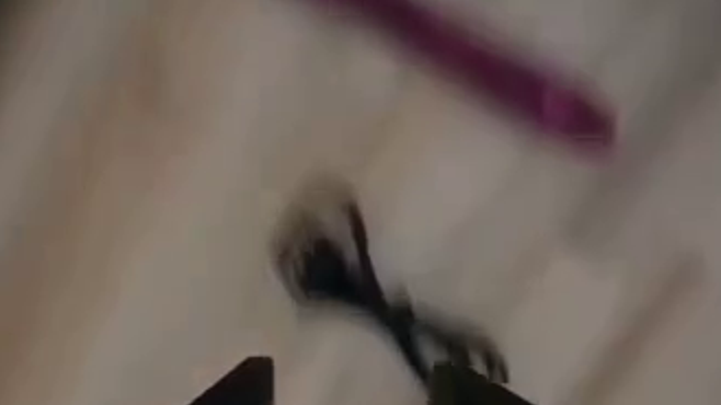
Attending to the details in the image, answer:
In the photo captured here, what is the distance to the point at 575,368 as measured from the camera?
0.331m

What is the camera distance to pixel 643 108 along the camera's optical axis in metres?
0.311

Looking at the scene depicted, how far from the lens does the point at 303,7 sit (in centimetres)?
29.1

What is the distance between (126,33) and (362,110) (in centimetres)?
10.1

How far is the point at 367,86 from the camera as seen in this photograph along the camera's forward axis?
29.9 cm

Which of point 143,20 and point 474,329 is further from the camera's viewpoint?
point 474,329

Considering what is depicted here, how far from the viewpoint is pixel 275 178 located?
0.303m

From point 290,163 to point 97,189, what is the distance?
83 mm

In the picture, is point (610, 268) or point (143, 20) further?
point (610, 268)

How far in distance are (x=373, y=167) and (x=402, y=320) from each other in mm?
69

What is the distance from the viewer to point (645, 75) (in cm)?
30.8

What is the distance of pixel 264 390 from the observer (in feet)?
0.291

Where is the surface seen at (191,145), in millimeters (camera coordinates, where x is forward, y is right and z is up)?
(297, -71, 24)

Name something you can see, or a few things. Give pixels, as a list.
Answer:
- small black USB-C cable (380, 298)

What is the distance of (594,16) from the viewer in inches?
11.88

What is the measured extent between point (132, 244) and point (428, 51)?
14.8 cm

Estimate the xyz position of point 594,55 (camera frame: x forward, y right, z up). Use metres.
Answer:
(0.305, 0.094, 0.059)
